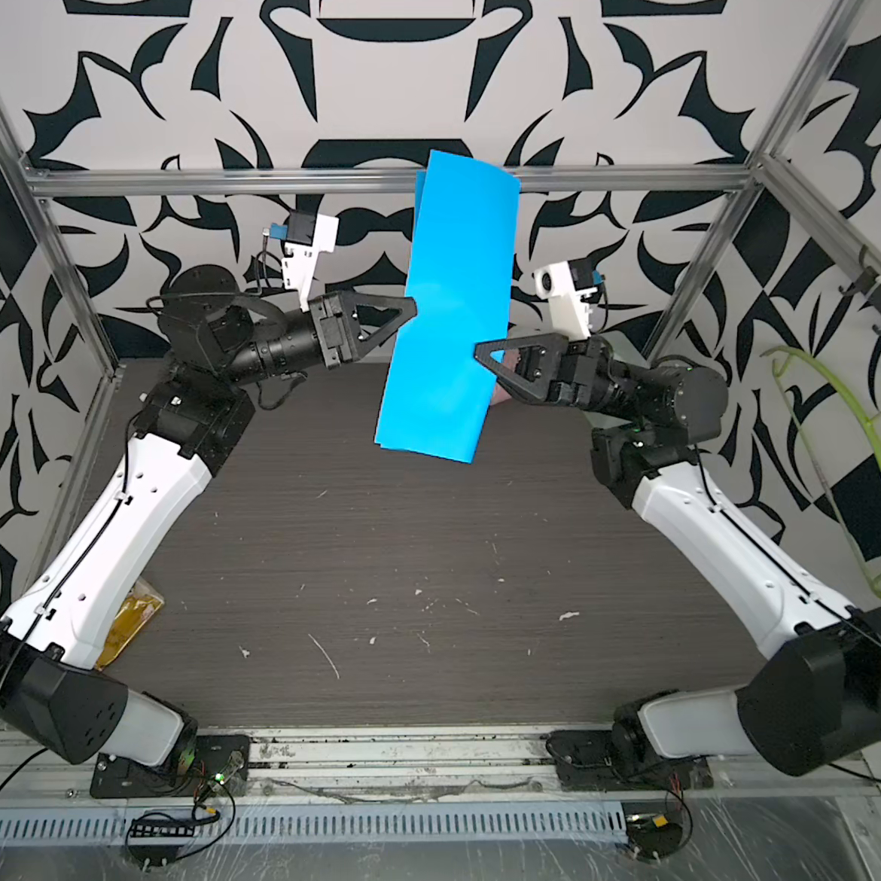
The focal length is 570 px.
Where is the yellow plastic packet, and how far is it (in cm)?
(138, 608), 87.8 cm
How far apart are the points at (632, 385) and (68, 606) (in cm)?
52.6
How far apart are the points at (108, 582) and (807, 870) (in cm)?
88.2
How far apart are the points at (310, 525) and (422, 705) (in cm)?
33.7
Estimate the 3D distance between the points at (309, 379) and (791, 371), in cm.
74.8
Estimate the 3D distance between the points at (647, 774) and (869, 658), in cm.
35.3
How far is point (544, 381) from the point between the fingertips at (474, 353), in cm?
7.1
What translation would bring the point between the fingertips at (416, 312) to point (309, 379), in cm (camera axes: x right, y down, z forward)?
-10.5, 6.5, 1.4
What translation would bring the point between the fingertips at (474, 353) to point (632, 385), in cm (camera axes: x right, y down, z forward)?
15.7, 3.0, 1.0
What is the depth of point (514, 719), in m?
0.798
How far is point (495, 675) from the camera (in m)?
0.831
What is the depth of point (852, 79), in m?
0.782
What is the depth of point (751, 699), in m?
0.464
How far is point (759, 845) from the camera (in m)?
0.702
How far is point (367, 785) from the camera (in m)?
0.745
